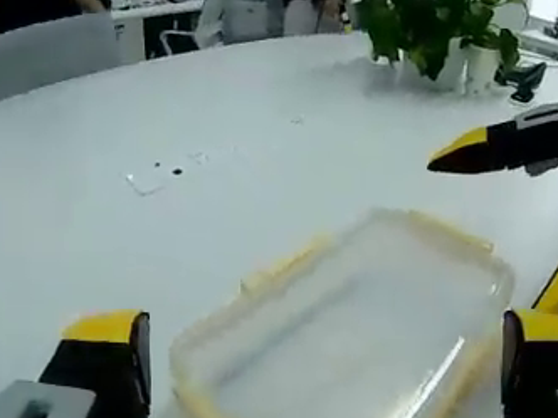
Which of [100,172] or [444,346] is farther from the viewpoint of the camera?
[100,172]

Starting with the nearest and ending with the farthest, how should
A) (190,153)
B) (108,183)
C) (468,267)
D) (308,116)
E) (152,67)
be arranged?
(468,267) < (108,183) < (190,153) < (308,116) < (152,67)

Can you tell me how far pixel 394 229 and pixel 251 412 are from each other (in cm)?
20.7

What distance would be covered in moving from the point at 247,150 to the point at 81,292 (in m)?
0.27

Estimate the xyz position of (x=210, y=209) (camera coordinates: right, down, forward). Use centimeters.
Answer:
(-6.6, 0.1, 34.4)

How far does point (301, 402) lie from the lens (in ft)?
0.62

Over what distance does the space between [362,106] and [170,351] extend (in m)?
0.50

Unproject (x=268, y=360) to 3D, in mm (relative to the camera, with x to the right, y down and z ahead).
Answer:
(-10, 97, 214)

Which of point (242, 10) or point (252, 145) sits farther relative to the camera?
point (242, 10)

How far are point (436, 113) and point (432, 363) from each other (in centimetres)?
47.8

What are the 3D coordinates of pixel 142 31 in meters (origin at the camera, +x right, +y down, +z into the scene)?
(-1.066, -1.238, 2.255)

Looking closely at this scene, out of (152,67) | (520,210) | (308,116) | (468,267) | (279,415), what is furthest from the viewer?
(152,67)

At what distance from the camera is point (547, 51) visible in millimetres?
2733

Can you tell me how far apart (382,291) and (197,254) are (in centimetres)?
15.1

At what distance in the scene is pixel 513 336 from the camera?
8.6cm

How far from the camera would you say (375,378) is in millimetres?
198

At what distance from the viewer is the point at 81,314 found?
0.23m

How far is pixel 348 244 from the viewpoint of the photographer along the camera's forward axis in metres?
0.30

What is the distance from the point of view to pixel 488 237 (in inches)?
11.69

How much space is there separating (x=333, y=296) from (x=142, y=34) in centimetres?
262.3

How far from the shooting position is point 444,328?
22.3cm

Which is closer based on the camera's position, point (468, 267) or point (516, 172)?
point (468, 267)

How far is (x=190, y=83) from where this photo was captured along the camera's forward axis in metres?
0.68
